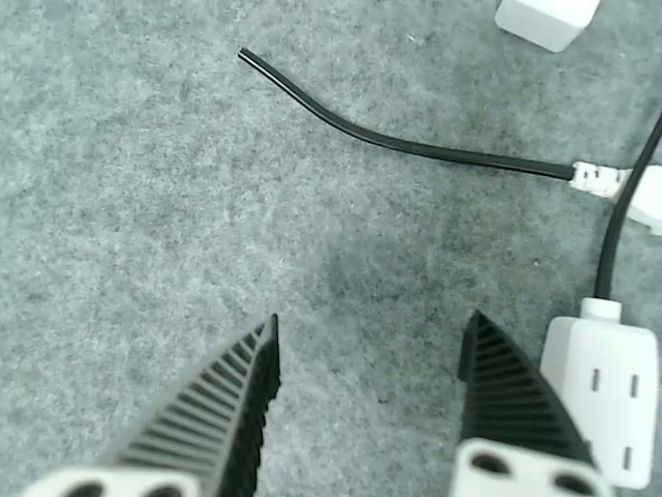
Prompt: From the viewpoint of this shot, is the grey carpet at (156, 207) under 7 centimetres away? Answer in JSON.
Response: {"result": false}

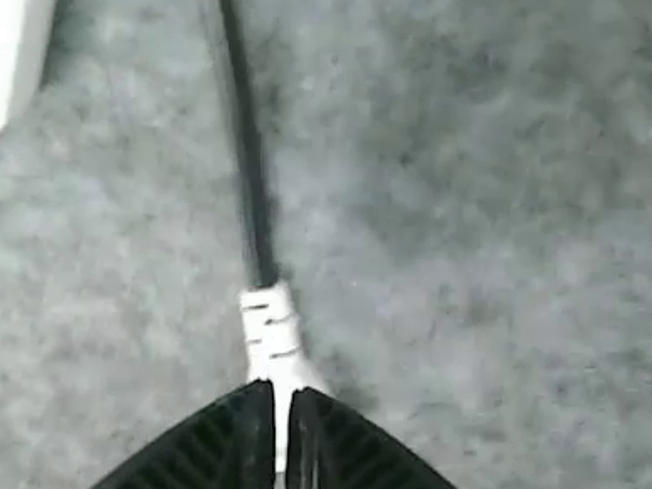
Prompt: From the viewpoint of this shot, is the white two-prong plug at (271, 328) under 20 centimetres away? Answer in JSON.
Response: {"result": true}

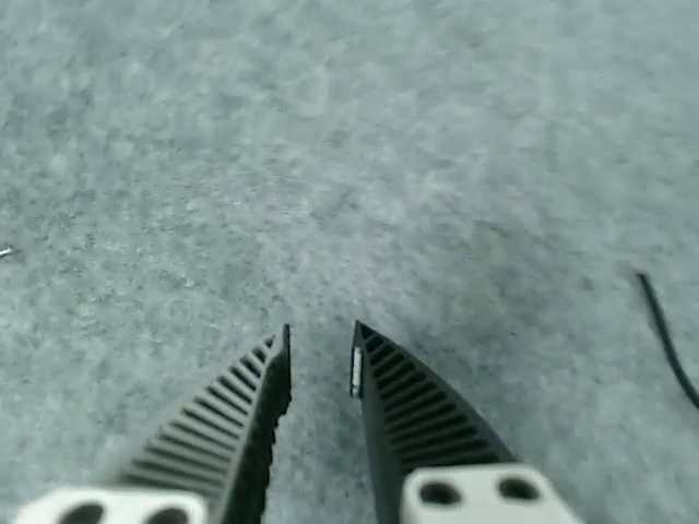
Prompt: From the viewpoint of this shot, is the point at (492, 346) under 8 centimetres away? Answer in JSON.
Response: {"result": false}

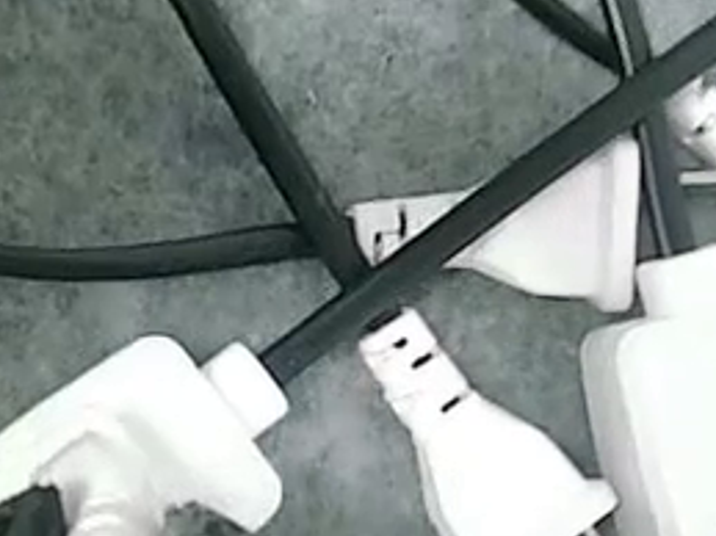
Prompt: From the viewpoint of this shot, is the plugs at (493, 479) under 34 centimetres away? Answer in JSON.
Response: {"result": true}

